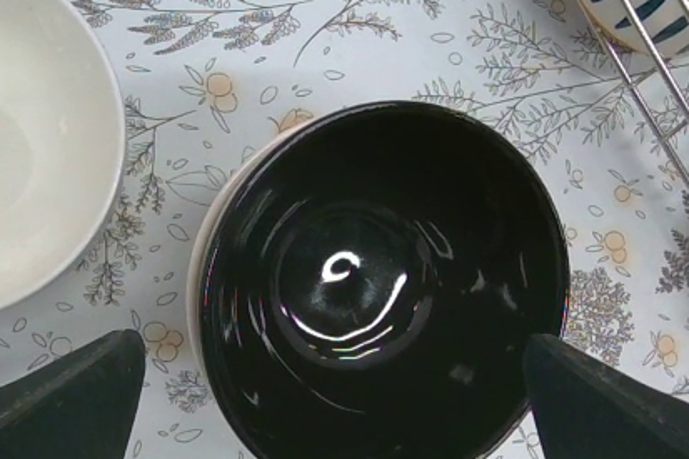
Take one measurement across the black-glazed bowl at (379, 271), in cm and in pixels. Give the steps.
Physical span: about 11.1 cm
Edges: (211, 384), (554, 213)
Span in pixels = sqrt((554 - 211)^2 + (384 - 213)^2) = 383 px
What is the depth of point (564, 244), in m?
0.197
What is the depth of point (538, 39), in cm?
31.3
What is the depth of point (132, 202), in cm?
26.7
